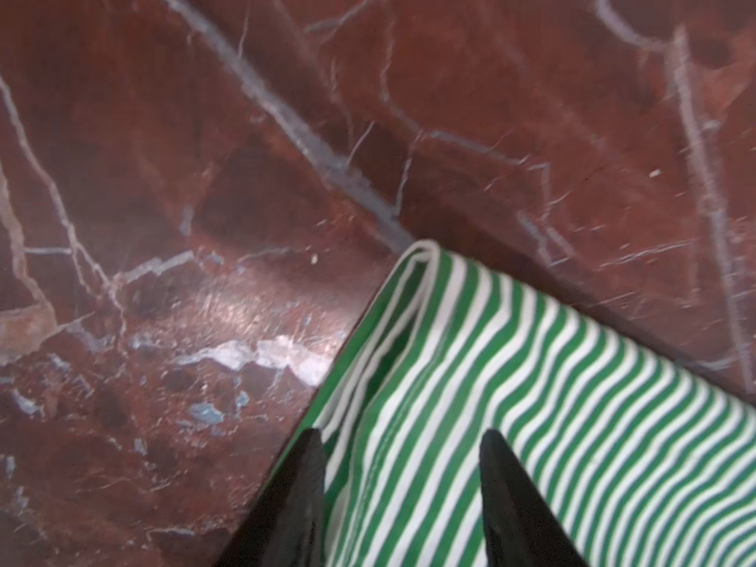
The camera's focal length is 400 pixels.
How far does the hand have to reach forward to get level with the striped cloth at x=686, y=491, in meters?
It's 0.039 m.
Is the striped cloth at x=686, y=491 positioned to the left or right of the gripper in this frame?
The striped cloth at x=686, y=491? right.
